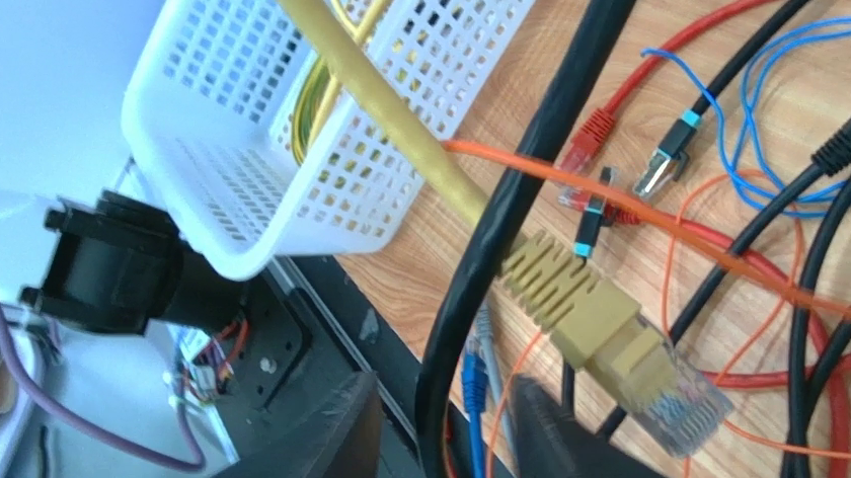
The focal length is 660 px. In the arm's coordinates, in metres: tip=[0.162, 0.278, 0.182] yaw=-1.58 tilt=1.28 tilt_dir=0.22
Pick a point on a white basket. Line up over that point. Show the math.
White basket: pixel (346, 185)
Where the gripper would land: (695, 450)
Error right in the picture ~ -0.141 m
Error up in the picture ~ 0.144 m
Picture right, in the arm's axes = (cos(yaw), sin(yaw)) = (cos(-1.58), sin(-1.58)) = (-0.009, -1.000)
Picture up, in the arm's axes = (-sin(yaw), cos(yaw)) = (1.000, -0.009)
Move = error right * picture right + error up * picture up = -0.141 * (-0.009, -1.000) + 0.144 * (1.000, -0.009) = (0.145, 0.140) m
Goal = tip + move = (0.162, 0.278) + (0.145, 0.140) = (0.307, 0.418) m
Distance to move = sqrt(0.145**2 + 0.140**2) = 0.202 m
Already lined up (within 0.02 m)? 0.202 >= 0.02, so no
